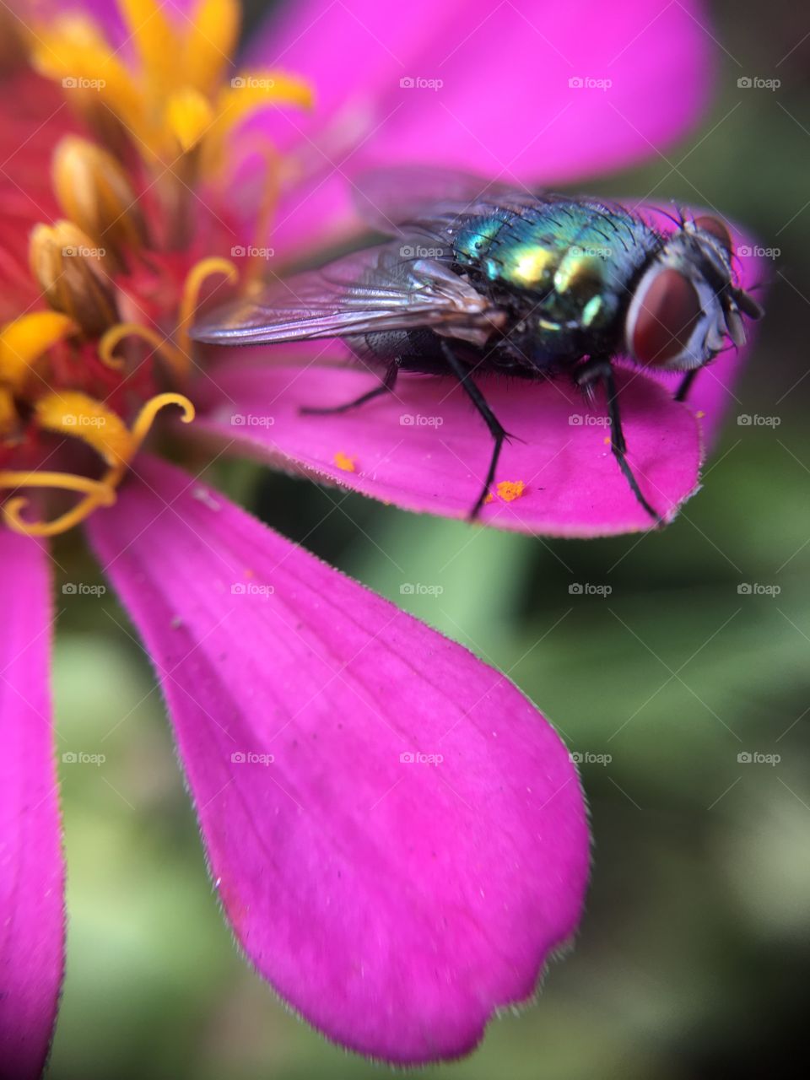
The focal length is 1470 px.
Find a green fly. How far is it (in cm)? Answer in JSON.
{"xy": [509, 294], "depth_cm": 2.7}
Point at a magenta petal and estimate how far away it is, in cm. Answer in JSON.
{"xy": [348, 779], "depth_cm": 2.6}
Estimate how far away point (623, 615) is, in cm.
3.2
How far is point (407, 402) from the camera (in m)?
0.030
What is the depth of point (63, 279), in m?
0.031
